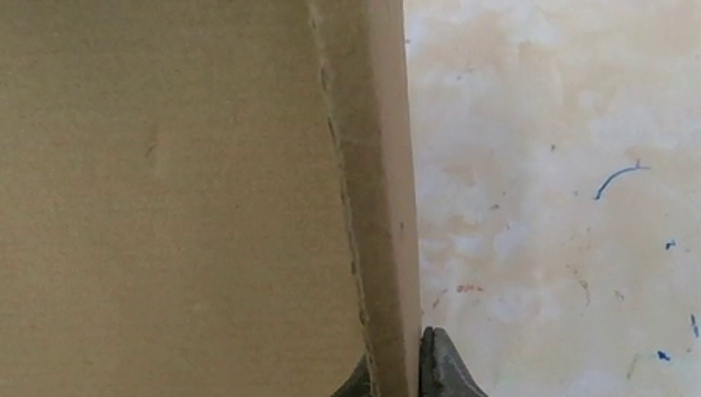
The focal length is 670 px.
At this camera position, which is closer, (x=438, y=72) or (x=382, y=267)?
(x=382, y=267)

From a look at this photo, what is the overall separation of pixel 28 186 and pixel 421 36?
0.485ft

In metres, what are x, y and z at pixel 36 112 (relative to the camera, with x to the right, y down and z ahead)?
(-0.060, -0.016, 0.138)

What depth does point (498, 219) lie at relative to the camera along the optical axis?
0.706 ft

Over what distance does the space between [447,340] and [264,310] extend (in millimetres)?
42

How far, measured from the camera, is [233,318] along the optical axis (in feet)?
0.505

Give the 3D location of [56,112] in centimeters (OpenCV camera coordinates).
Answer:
(-5.6, -1.6, 13.8)

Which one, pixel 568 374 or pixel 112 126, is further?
pixel 568 374

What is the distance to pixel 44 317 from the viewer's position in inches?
6.29

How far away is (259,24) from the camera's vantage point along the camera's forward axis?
0.125 meters

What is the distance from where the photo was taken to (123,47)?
0.427ft

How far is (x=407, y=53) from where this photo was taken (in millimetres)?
245

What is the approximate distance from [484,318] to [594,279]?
37 mm

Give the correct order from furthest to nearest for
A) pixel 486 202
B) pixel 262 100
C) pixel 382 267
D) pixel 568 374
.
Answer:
pixel 486 202
pixel 568 374
pixel 262 100
pixel 382 267

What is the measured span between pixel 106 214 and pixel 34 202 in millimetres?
15

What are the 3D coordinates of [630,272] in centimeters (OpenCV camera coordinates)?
(8.8, 2.3, 20.0)

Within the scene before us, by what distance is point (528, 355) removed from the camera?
0.197 metres

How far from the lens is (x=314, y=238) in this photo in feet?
0.466

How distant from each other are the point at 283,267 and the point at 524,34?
0.465 feet

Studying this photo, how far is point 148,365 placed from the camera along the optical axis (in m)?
0.163

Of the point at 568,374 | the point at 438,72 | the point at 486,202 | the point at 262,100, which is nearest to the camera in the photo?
the point at 262,100

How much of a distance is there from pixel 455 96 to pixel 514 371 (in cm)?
9.7

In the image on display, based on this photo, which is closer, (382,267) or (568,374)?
(382,267)
